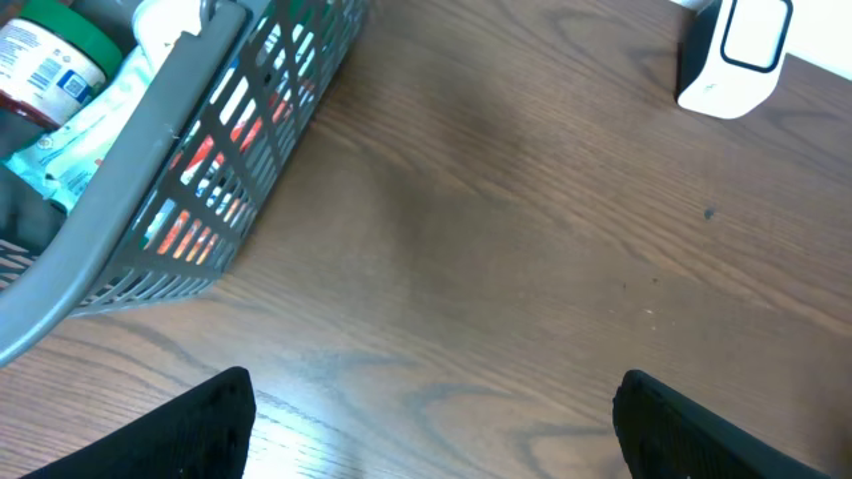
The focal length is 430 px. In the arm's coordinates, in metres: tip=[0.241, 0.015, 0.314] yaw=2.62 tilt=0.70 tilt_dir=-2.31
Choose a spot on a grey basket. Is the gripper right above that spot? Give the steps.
Grey basket: at (137, 250)
Spot straight below the gripper: (364, 351)
Error right in the image ≈ -0.113 m
Error up in the image ≈ 0.050 m
Image right, in the arm's axes = (cos(yaw), sin(yaw)) = (cos(2.62), sin(2.62)) = (-0.867, 0.498)
Image up, in the arm's axes = (-sin(yaw), cos(yaw)) = (-0.498, -0.867)
Move = error right · image right + error up · image up = -0.113 · (-0.867, 0.498) + 0.050 · (-0.498, -0.867) = (0.073, -0.100) m
Goal = tip + move = (0.241, 0.015) + (0.073, -0.100) = (0.314, -0.085) m
Length of the move = √(0.073² + (-0.100)²) = 0.124 m
Lined up (within 0.02 m)? 0.124 ≥ 0.02, so no
